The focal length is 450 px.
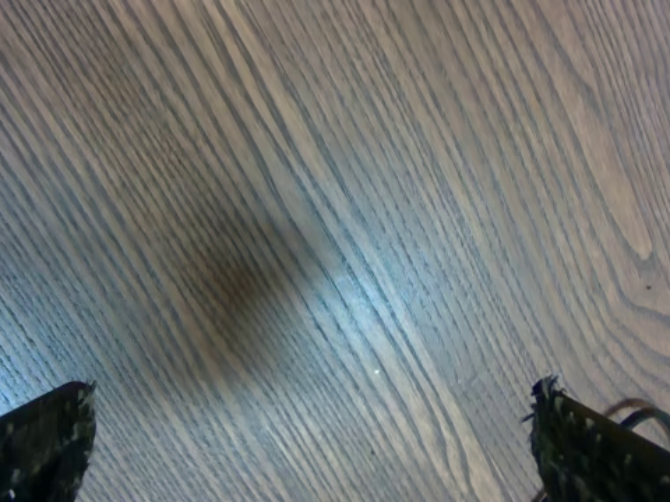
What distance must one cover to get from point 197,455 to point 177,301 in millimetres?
59

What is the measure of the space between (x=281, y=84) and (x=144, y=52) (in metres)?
0.047

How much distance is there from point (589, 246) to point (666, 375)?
0.087m

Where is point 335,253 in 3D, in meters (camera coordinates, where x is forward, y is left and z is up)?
(0.175, 0.000, -0.001)

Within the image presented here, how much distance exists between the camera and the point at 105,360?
153 millimetres

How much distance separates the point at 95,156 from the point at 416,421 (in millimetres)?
161

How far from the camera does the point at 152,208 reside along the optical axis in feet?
0.504

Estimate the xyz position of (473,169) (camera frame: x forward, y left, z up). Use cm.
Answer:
(19.0, -5.7, 3.4)

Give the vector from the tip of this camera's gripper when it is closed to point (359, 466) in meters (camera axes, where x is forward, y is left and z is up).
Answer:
(0.092, -0.014, -0.055)

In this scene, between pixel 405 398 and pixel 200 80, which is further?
pixel 405 398

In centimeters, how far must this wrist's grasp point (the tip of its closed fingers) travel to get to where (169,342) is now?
8.4

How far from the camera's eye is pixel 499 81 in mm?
190

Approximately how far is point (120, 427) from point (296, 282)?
3.19 inches

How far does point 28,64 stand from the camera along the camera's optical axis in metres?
0.139

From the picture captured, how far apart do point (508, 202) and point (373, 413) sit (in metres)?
0.106

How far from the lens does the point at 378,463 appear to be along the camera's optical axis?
0.189 metres

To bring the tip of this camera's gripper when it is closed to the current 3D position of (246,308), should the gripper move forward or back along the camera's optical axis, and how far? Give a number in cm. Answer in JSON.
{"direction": "forward", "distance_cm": 7.2}

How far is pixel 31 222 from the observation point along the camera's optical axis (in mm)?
143

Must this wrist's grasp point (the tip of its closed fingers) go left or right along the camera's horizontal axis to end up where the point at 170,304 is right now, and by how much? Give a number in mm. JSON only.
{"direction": "left", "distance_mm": 54}

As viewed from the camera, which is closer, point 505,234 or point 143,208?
point 143,208

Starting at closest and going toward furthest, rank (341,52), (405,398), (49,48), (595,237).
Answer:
(49,48) < (341,52) < (405,398) < (595,237)

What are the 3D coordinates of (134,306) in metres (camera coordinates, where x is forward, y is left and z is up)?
(0.155, 0.070, -0.019)

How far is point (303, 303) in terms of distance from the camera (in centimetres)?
17.3

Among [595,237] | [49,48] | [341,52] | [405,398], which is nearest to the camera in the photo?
[49,48]

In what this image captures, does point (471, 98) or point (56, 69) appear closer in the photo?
point (56, 69)

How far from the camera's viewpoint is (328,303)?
0.578ft

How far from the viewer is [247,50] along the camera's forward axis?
158 mm
